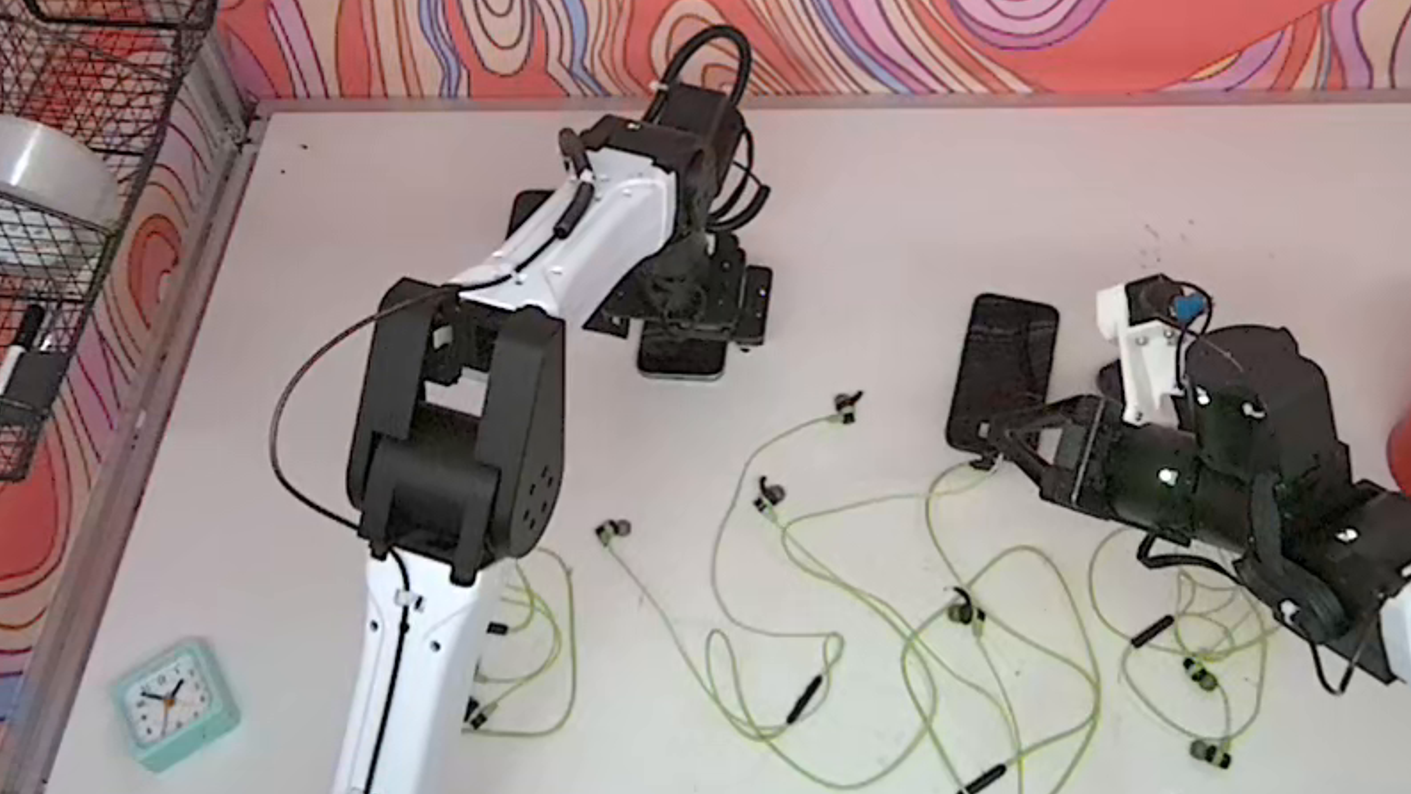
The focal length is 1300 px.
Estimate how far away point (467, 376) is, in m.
0.677
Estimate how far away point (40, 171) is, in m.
0.749
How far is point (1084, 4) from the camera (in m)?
1.191
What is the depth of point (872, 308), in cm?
107.2
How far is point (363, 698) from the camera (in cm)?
64.9
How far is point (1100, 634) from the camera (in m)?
0.907
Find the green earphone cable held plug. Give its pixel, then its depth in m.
(1219, 755), 0.848 m
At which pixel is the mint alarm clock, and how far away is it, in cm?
(175, 705), 85.6 cm
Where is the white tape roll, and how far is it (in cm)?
(45, 196), 73.9 cm
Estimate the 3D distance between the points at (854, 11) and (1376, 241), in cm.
50.1
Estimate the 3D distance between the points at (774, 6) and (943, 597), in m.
0.550
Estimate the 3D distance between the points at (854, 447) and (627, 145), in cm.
32.7
